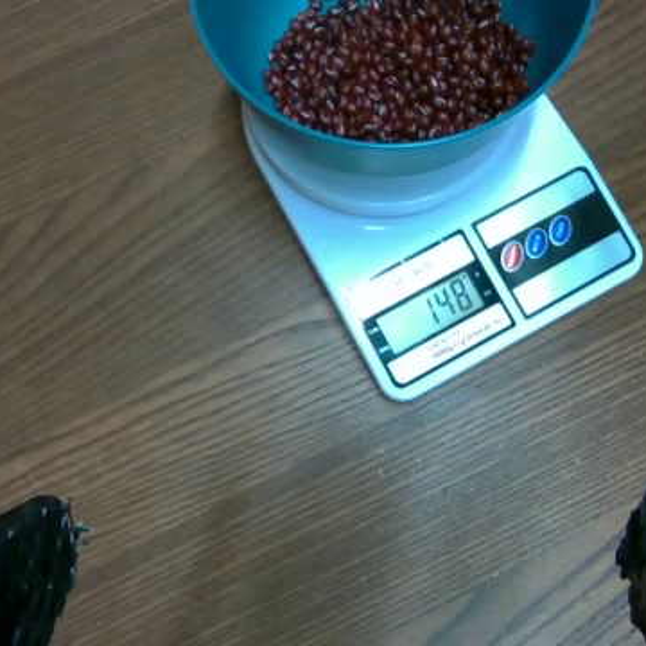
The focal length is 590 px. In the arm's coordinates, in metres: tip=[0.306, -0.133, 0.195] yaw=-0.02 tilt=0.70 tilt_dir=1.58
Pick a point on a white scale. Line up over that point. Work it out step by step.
White scale: pixel (465, 250)
Spot straight below the gripper: (365, 488)
Error right in the image ~ 0.051 m
Error up in the image ~ 0.117 m
Image right, in the arm's axes = (cos(yaw), sin(yaw)) = (cos(-0.02), sin(-0.02)) = (1.000, -0.020)
Image up, in the arm's axes = (-sin(yaw), cos(yaw)) = (0.020, 1.000)
Move = error right * image right + error up * image up = 0.051 * (1.000, -0.020) + 0.117 * (0.020, 1.000) = (0.053, 0.116) m
Goal = tip + move = (0.306, -0.133) + (0.053, 0.116) = (0.359, -0.017) m
Length of the move = sqrt(0.053**2 + 0.116**2) = 0.128 m
Lined up already (within 0.02 m)? 0.128 >= 0.02, so no
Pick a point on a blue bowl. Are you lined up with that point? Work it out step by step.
Blue bowl: pixel (241, 26)
Spot straight below the gripper: (365, 488)
Error right in the image ~ -0.057 m
Error up in the image ~ 0.208 m
Image right, in the arm's axes = (cos(yaw), sin(yaw)) = (cos(-0.02), sin(-0.02)) = (1.000, -0.020)
Image up, in the arm's axes = (-sin(yaw), cos(yaw)) = (0.020, 1.000)
Move = error right * image right + error up * image up = -0.057 * (1.000, -0.020) + 0.208 * (0.020, 1.000) = (-0.053, 0.209) m
Goal = tip + move = (0.306, -0.133) + (-0.053, 0.209) = (0.253, 0.076) m
Length of the move = sqrt((-0.053)**2 + 0.209**2) = 0.216 m
Lined up (within 0.02 m)? 0.216 >= 0.02, so no
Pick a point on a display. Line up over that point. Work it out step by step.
Display: pixel (449, 302)
Spot straight below the gripper: (365, 488)
Error right in the image ~ 0.042 m
Error up in the image ~ 0.092 m
Image right, in the arm's axes = (cos(yaw), sin(yaw)) = (cos(-0.02), sin(-0.02)) = (1.000, -0.020)
Image up, in the arm's axes = (-sin(yaw), cos(yaw)) = (0.020, 1.000)
Move = error right * image right + error up * image up = 0.042 * (1.000, -0.020) + 0.092 * (0.020, 1.000) = (0.044, 0.091) m
Goal = tip + move = (0.306, -0.133) + (0.044, 0.091) = (0.350, -0.042) m
Length of the move = sqrt(0.044**2 + 0.091**2) = 0.101 m
Lined up already (within 0.02 m)? 0.101 >= 0.02, so no
